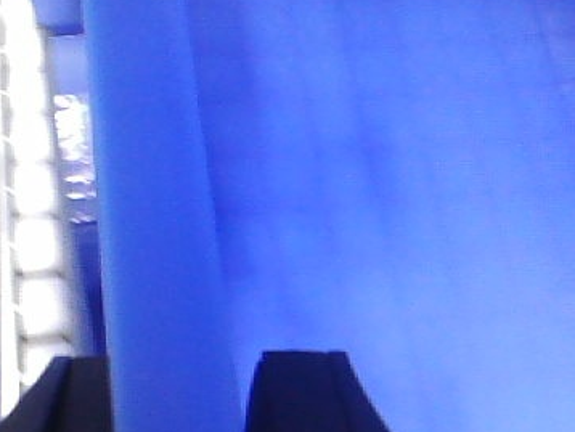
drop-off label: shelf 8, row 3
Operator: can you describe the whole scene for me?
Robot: most of the view is filled by a blue surface with faint darker streaks, and a lighter blue strip runs down its left side. along the far left there's a column of bright white, rounded squares, with a small shiny, crinkly patch beside it. two dark shapes that look like gripper fingertips poke in at the bottom.
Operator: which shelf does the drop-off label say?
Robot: shelf 8
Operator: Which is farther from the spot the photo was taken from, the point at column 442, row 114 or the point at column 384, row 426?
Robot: The point at column 442, row 114
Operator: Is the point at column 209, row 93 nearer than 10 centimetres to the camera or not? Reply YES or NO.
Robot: NO
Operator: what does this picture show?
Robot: a blurry close-up of a smooth blue surface with a raised blue edge, with dark gripper tips at the bottom and a row of bright white shapes on the left.
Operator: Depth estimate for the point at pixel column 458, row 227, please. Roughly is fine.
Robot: 30 centimetres
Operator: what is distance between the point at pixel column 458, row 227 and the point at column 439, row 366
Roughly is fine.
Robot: 5 centimetres
